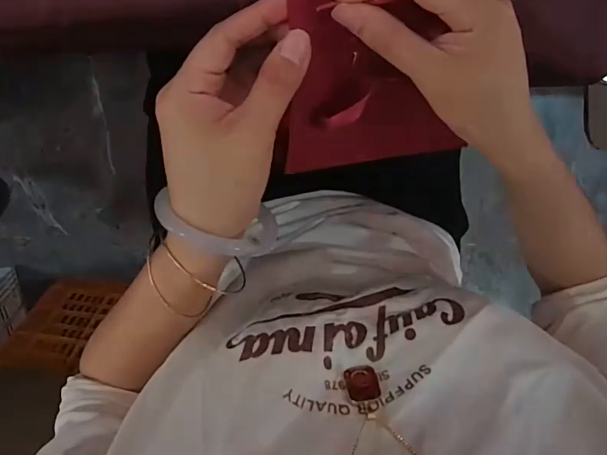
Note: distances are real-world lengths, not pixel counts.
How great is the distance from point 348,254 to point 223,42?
23.4cm

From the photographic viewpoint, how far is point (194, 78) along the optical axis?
208 mm

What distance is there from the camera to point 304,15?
0.211m

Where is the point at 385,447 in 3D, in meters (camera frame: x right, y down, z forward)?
(0.043, 0.106, 0.208)

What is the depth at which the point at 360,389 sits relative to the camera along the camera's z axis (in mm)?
245

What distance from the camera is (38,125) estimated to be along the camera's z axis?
3.117ft

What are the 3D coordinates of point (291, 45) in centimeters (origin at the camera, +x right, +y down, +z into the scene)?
(-0.4, -8.7, 21.5)

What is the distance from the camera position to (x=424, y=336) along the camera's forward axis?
0.267 metres

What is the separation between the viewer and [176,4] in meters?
0.247

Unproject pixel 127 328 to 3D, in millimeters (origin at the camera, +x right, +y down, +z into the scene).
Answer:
(-111, 67, 283)

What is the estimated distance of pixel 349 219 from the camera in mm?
444

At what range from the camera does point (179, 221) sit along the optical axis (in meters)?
0.228

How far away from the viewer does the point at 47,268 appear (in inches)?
43.97
